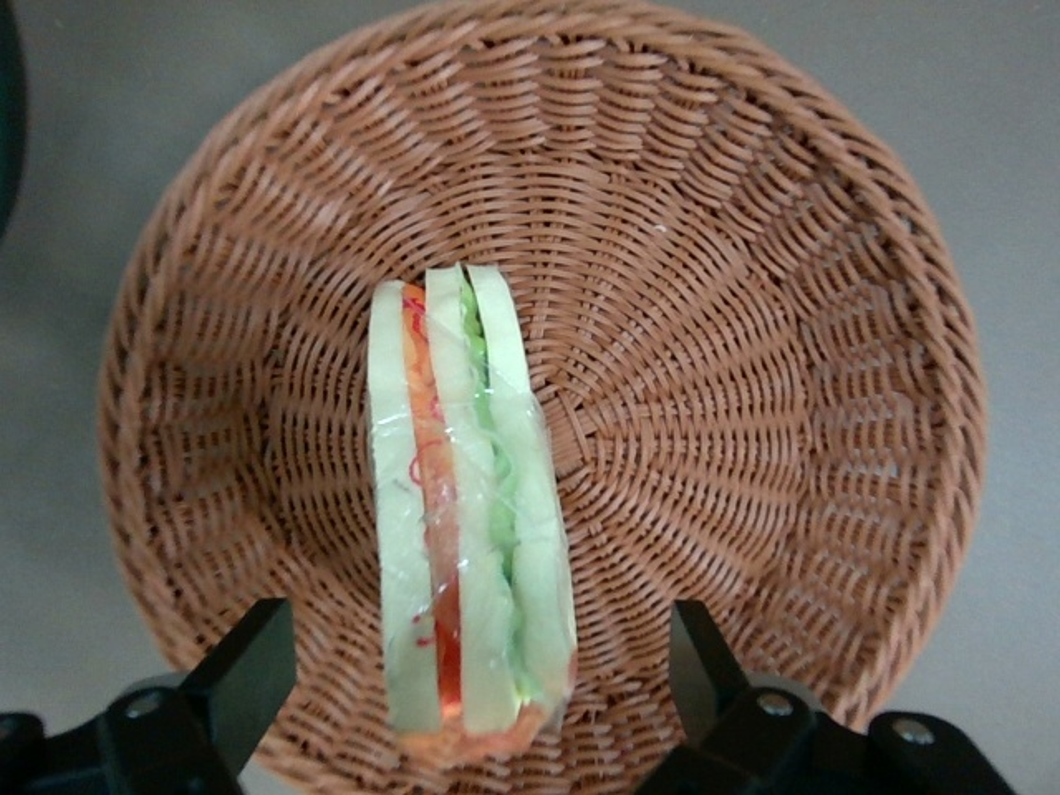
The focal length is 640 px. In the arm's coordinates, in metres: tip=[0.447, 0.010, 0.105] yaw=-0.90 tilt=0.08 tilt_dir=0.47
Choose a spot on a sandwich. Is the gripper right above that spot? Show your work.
Sandwich: at (467, 515)
Spot straight below the gripper: (486, 611)
Offset right in the picture ≈ -0.005 m
Offset up in the picture ≈ 0.023 m
Picture right, in the arm's axes = (cos(yaw), sin(yaw)) = (cos(-0.90), sin(-0.90)) = (0.622, -0.783)
Picture up, in the arm's axes = (-sin(yaw), cos(yaw)) = (0.783, 0.622)
Move = offset right * picture right + offset up * picture up = -0.005 * (0.622, -0.783) + 0.023 * (0.783, 0.622) = (0.015, 0.018) m
Target = tip + move = (0.447, 0.010) + (0.015, 0.018) = (0.462, 0.028) m
Length of the move = sqrt(0.015^2 + 0.018^2) = 0.023 m
Lined up (within 0.02 m)? 0.023 >= 0.02, so no
